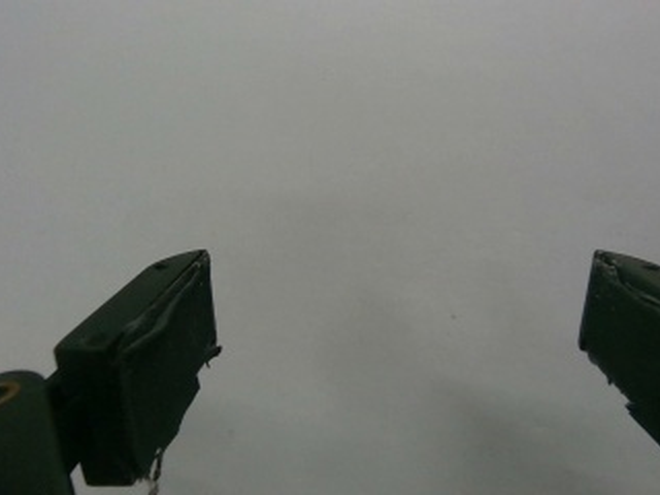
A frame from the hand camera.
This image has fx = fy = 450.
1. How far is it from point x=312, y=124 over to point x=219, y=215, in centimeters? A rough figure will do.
6
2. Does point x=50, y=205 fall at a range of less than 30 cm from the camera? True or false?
True.
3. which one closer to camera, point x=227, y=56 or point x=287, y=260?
point x=287, y=260
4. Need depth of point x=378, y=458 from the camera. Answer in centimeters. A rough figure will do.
12
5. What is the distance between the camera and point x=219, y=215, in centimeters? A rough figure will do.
18
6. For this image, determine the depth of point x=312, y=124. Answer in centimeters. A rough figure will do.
21
